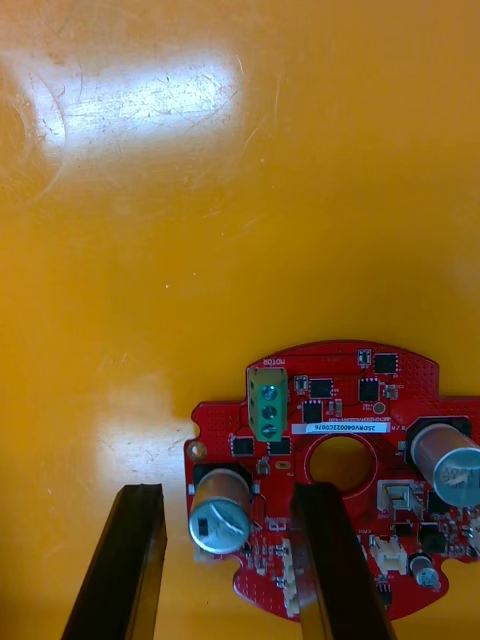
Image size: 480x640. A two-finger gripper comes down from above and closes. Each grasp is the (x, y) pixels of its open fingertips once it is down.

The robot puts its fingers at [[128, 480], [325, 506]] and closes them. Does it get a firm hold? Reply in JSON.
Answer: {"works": true}

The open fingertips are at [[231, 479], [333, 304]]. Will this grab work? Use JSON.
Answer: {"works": false, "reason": "finger_hits_object"}

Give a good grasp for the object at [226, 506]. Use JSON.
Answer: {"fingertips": [[158, 484], [290, 515]]}

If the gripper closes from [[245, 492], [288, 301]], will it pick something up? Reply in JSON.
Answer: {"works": false, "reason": "blocked"}

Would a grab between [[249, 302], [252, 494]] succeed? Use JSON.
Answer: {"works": false, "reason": "blocked"}

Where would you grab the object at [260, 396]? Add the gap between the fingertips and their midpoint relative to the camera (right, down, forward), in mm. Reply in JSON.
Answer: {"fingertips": [[195, 390], [342, 403]], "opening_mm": 42, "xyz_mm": [10, 24, 111]}

